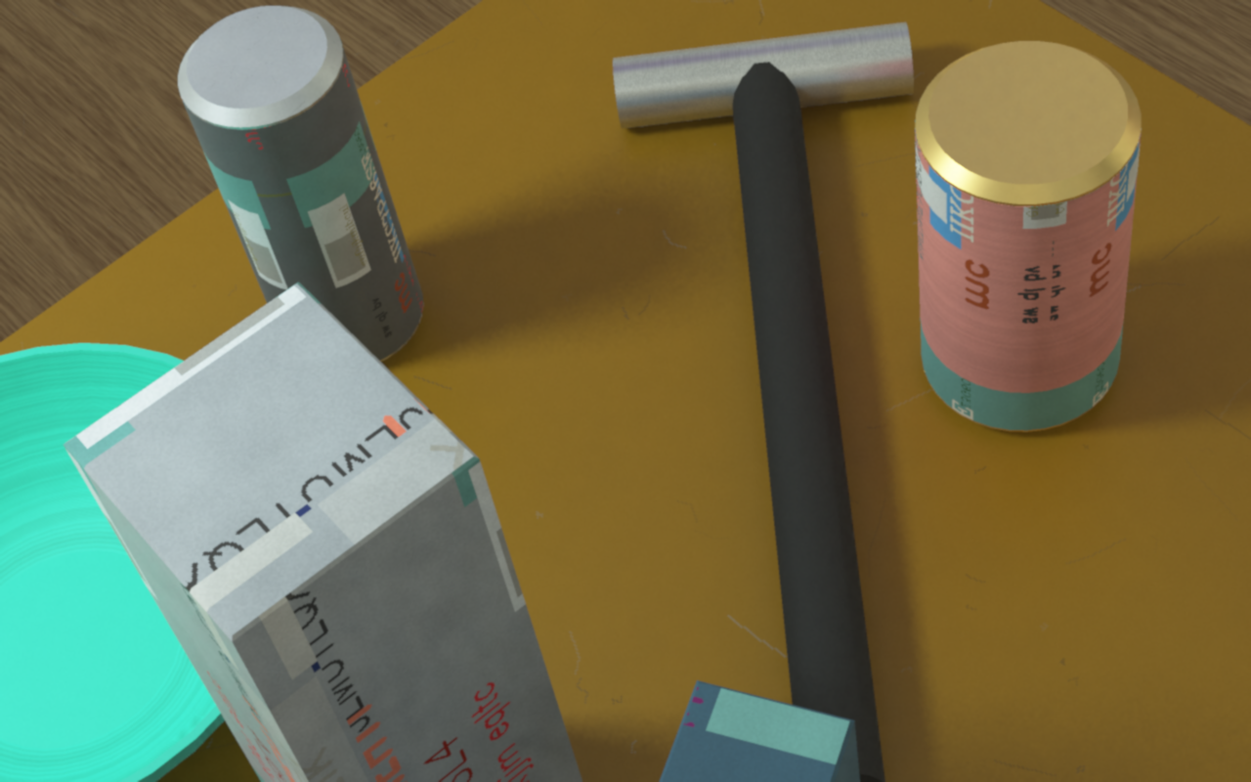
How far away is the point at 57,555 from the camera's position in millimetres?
731

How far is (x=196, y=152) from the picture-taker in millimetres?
2180

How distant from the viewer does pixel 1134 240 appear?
758 mm

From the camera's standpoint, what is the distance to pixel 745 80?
79.5 cm

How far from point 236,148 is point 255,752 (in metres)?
0.199

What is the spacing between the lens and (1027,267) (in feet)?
2.110

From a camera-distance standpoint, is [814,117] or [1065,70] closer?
[1065,70]

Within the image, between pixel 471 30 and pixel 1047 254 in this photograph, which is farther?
pixel 471 30

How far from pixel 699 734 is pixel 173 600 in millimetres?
127

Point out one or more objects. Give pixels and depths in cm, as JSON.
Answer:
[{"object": "can", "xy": [1024, 232], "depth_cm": 63.1}]

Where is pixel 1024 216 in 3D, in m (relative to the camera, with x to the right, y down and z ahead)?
(0.116, -0.051, 0.625)

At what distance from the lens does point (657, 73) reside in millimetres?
800

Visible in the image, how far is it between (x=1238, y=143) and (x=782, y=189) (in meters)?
0.168

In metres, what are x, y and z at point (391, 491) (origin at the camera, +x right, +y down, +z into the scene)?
(-0.051, 0.022, 0.466)

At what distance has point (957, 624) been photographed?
677mm

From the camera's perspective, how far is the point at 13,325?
6.801 feet

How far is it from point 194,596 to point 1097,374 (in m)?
0.348

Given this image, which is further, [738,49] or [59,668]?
[738,49]
